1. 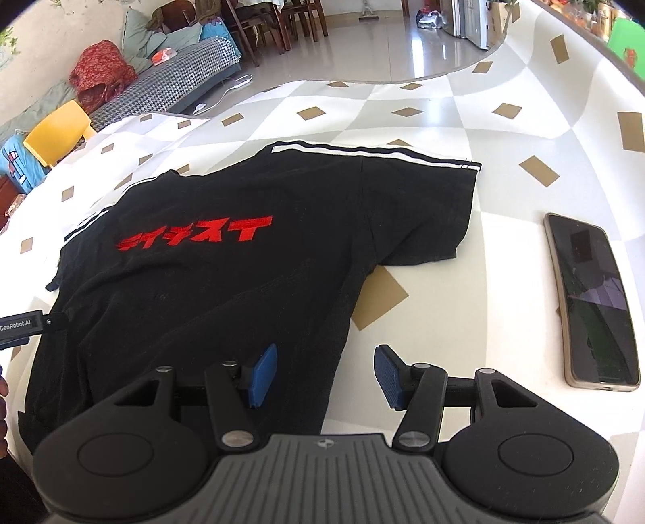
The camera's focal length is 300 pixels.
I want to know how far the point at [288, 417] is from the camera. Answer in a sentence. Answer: Relative to the camera, the point at [288, 417] sits at a depth of 16.2 cm.
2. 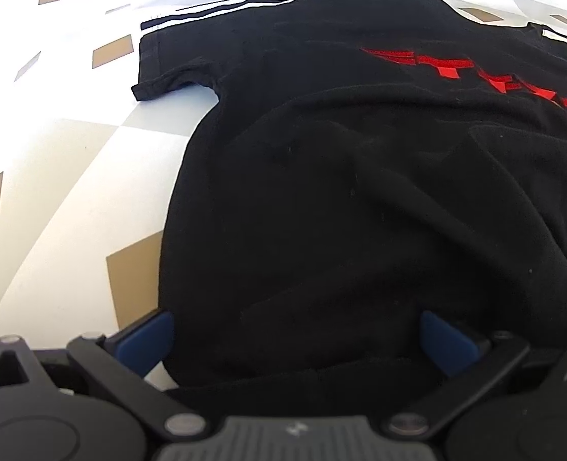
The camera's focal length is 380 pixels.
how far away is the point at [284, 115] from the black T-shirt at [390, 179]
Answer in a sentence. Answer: The distance from the black T-shirt at [390, 179] to the point at [284, 115] is 8.3 cm.
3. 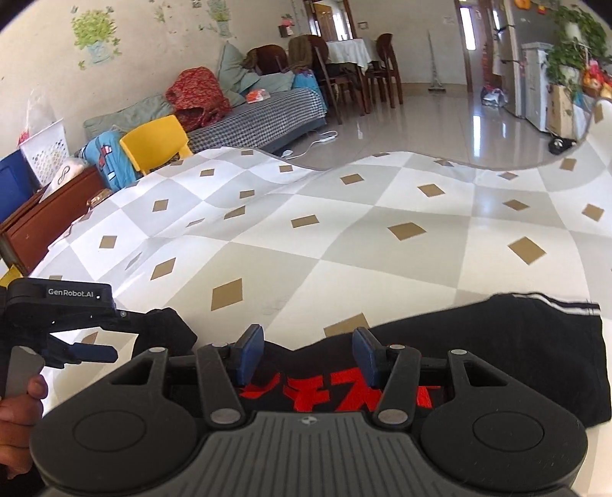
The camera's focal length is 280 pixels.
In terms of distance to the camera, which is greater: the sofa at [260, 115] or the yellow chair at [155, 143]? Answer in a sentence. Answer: Between the sofa at [260, 115] and the yellow chair at [155, 143], the more distant from the lens is the sofa.
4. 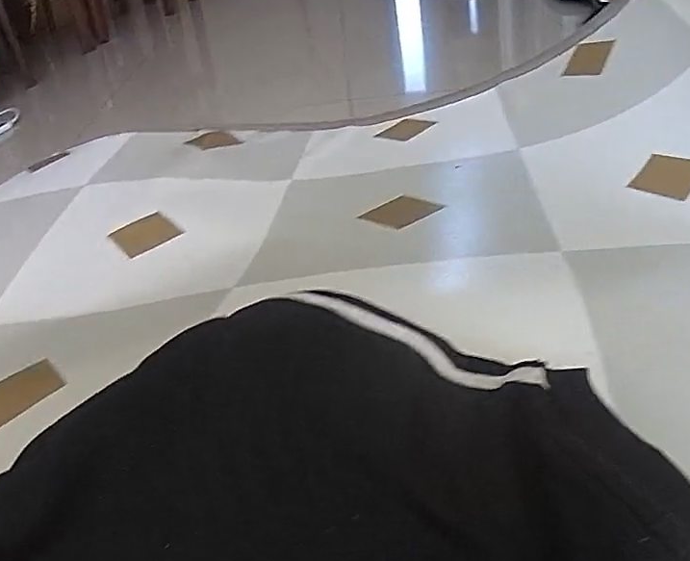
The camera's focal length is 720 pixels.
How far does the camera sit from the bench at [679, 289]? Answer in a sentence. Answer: Along the camera's viewing axis, the bench at [679, 289] is 31.3 cm out.
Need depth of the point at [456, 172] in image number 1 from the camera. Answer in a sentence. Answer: The distance between the lens and the point at [456, 172] in image number 1 is 26.8 cm.
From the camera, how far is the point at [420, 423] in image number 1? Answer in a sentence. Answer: The camera sees the point at [420, 423] in image number 1 at a depth of 6.1 cm.
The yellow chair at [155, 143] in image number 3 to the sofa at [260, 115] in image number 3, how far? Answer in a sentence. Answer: In the real scene, the yellow chair at [155, 143] in image number 3 and the sofa at [260, 115] in image number 3 are separated by 76.5 cm, point to point.
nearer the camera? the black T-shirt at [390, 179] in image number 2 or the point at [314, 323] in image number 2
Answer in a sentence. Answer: Comparing how far the black T-shirt at [390, 179] in image number 2 and the point at [314, 323] in image number 2 are from the camera, the nearer is the point at [314, 323] in image number 2.
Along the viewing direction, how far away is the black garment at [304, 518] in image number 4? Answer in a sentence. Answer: The camera sees the black garment at [304, 518] in image number 4 at a depth of 19.7 cm.
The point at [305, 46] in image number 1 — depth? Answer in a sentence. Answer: The camera sees the point at [305, 46] in image number 1 at a depth of 210.3 cm.
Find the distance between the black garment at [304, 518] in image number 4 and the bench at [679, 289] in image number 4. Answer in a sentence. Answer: The black garment at [304, 518] in image number 4 and the bench at [679, 289] in image number 4 are 21.6 cm apart.
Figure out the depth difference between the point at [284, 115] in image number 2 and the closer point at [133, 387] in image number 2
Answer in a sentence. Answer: Along the depth axis, the point at [284, 115] in image number 2 lies beyond the point at [133, 387] in image number 2 by 14.6 cm.
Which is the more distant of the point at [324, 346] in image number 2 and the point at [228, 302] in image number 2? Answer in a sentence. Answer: From the camera's viewpoint, the farther of the point at [324, 346] in image number 2 and the point at [228, 302] in image number 2 is the point at [228, 302] in image number 2.
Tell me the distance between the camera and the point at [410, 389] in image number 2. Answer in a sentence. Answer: From the lens, the point at [410, 389] in image number 2 is about 12.3 cm away.
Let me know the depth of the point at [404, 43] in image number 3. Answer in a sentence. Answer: From the look of it, the point at [404, 43] in image number 3 is 324.0 cm from the camera.
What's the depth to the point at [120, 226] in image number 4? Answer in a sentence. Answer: Measured from the camera, the point at [120, 226] in image number 4 is 50.2 cm away.
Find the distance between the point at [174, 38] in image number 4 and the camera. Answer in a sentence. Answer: The z-distance from the camera to the point at [174, 38] in image number 4 is 240.1 cm.
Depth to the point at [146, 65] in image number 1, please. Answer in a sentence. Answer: Seen from the camera, the point at [146, 65] in image number 1 lies at a depth of 129.1 cm.
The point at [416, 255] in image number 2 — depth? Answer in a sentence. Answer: From the lens, the point at [416, 255] in image number 2 is about 14.9 cm away.
